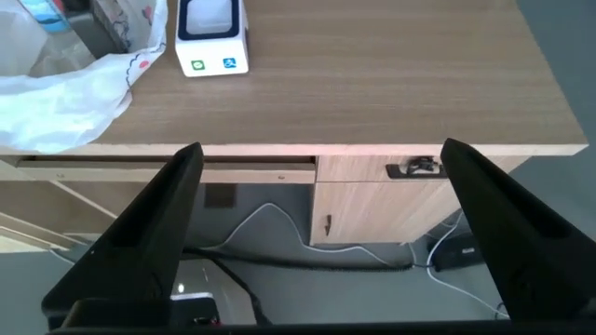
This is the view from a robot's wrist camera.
Guess how far pixel (x=339, y=17) is from the lens. Give it in cm. No need to be exact. 53 cm.
With pixel (x=271, y=41) as zero, what's the depth of pixel (x=494, y=302), in cm? No need to be exact. 52 cm.
How far does pixel (x=254, y=125) lie from the point of view of this shot, in cm? No need to be exact. 42 cm.
